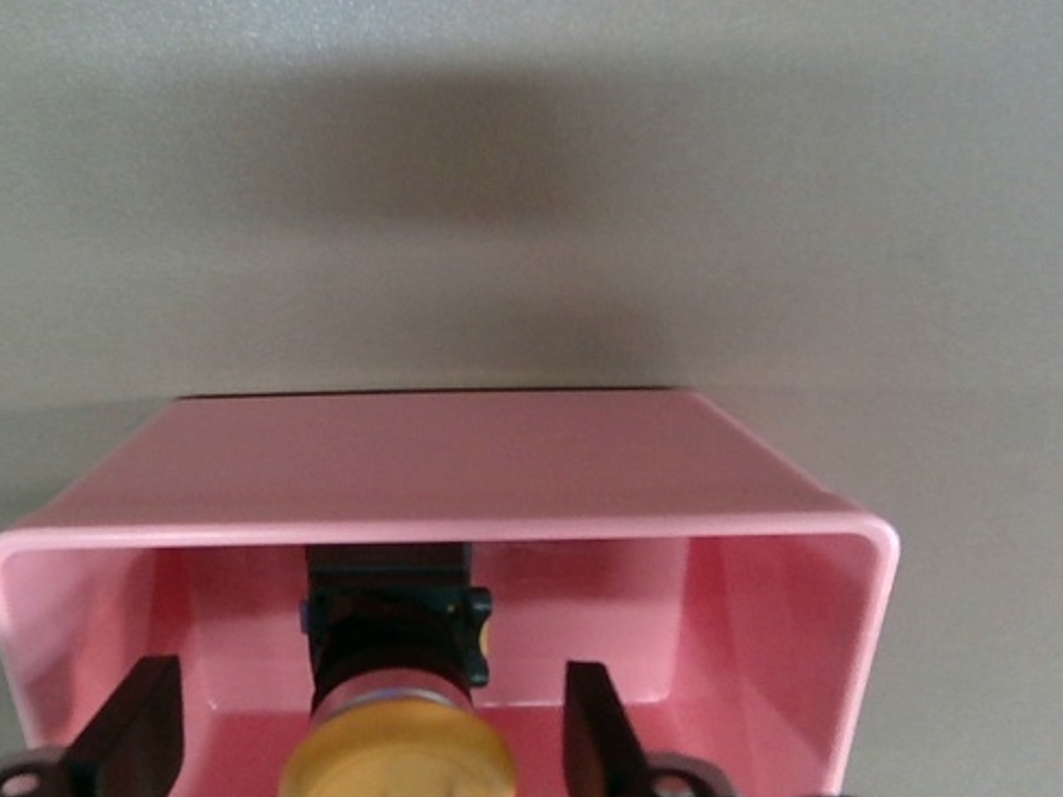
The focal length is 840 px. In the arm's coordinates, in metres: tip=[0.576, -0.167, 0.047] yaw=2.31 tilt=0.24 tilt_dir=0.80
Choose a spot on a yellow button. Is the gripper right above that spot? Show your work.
Yellow button: at (397, 789)
Going straight down, the gripper lands at: (379, 696)
Error right in the image ≈ 0.004 m
Error up in the image ≈ 0.007 m (measured in the arm's xy plane; from this camera angle, the point appears below the landing spot)
Image right, in the arm's axes = (cos(yaw), sin(yaw)) = (cos(2.31), sin(2.31)) = (-0.674, 0.739)
Image up, in the arm's axes = (-sin(yaw), cos(yaw)) = (-0.739, -0.674)
Move = error right · image right + error up · image up = 0.004 · (-0.674, 0.739) + 0.007 · (-0.739, -0.674) = (-0.008, -0.002) m
New position = tip + move = (0.576, -0.167) + (-0.008, -0.002) = (0.568, -0.169) m
Distance to move = √((-0.008)² + (-0.002)²) = 0.008 m
Lined up (within 0.02 m)? 0.008 < 0.02, so yes
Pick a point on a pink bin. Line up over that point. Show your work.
Pink bin: at (667, 505)
Going straight down, the gripper lands at: (379, 696)
Error right in the image ≈ 0.049 m
Error up in the image ≈ 0.048 m
Image right, in the arm's axes = (cos(yaw), sin(yaw)) = (cos(2.31), sin(2.31)) = (-0.674, 0.739)
Image up, in the arm's axes = (-sin(yaw), cos(yaw)) = (-0.739, -0.674)
Move = error right · image right + error up · image up = 0.049 · (-0.674, 0.739) + 0.048 · (-0.739, -0.674) = (-0.068, 0.004) m
New position = tip + move = (0.576, -0.167) + (-0.068, 0.004) = (0.508, -0.163) m
Distance to move = √((-0.068)² + 0.004²) = 0.068 m
Already lined up (within 0.02 m)? 0.068 ≥ 0.02, so no
